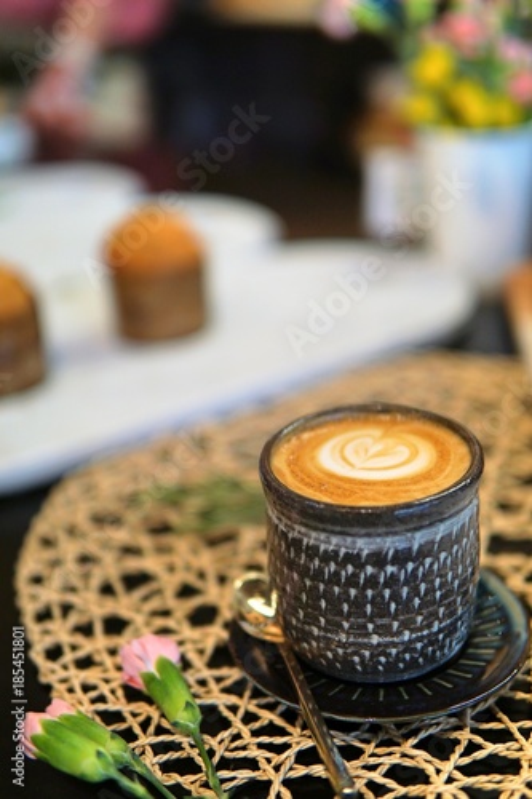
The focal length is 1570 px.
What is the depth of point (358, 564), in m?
0.535
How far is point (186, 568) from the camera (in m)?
0.661
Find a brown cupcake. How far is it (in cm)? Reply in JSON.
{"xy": [157, 275], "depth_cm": 87.3}
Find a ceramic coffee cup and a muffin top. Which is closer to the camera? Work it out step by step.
Ceramic coffee cup: pixel (373, 537), depth ~ 53.0 cm
Muffin top: pixel (152, 242), depth ~ 88.1 cm
Depths: 53.0 < 88.1
Answer: ceramic coffee cup
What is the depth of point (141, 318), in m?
0.887
